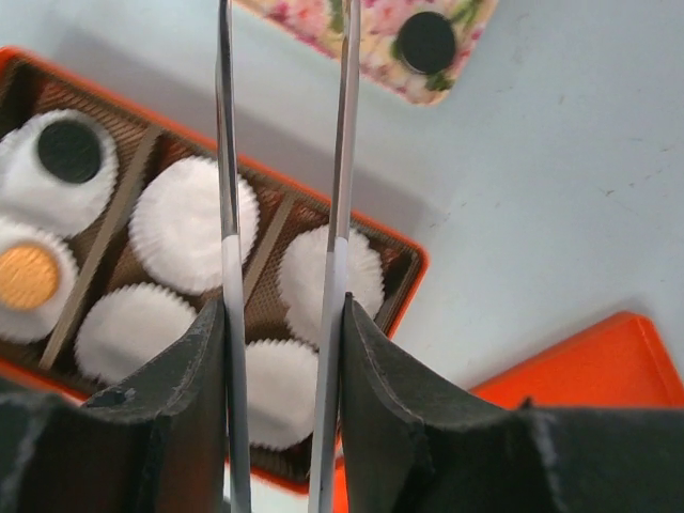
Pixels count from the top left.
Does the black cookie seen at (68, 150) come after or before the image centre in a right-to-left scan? After
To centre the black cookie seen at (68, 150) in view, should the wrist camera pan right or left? Left
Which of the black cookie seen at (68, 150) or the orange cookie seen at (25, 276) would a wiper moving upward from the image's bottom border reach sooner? The orange cookie
